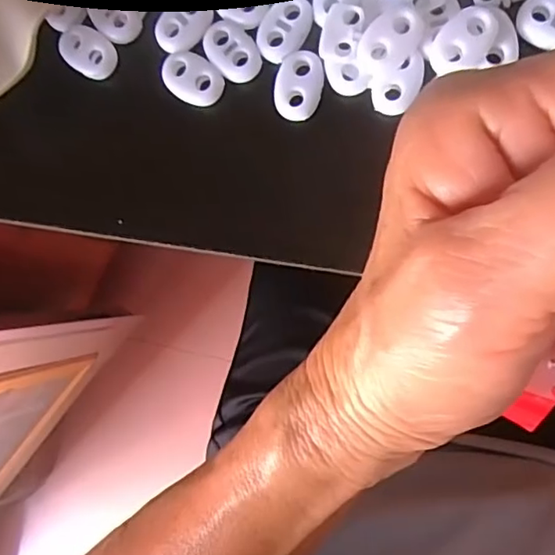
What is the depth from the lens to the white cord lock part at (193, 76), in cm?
19.4
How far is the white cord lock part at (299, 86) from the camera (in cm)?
18.6
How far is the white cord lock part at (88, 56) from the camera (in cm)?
20.2
